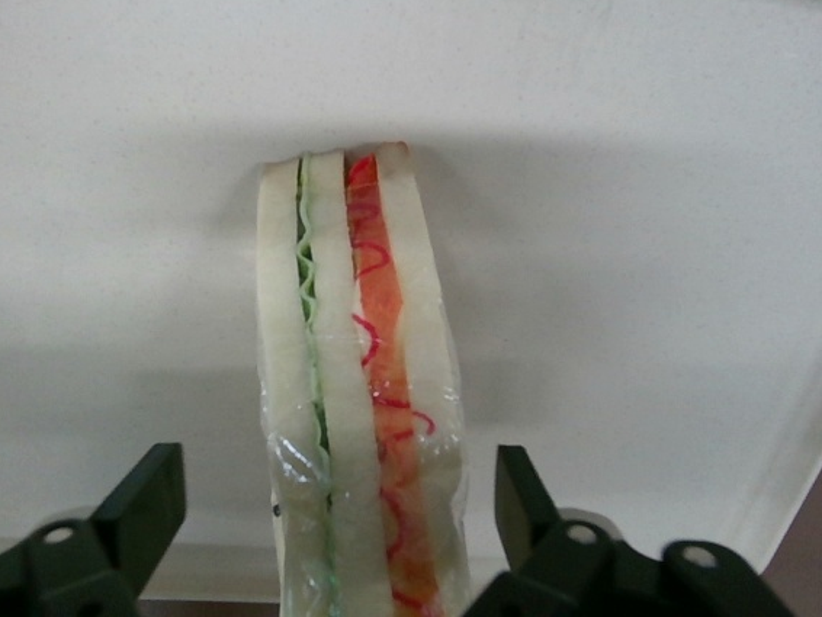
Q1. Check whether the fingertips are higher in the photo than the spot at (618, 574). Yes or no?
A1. Yes.

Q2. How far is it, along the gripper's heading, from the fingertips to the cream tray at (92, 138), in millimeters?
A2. Around 22 millimeters forward.

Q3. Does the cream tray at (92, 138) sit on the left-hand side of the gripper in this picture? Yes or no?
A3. yes

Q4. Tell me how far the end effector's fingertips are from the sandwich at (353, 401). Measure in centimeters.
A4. That's about 3.9 centimeters.

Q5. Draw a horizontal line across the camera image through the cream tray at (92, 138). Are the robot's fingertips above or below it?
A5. The robot's fingertips appear below the cream tray at (92, 138) in the camera image.

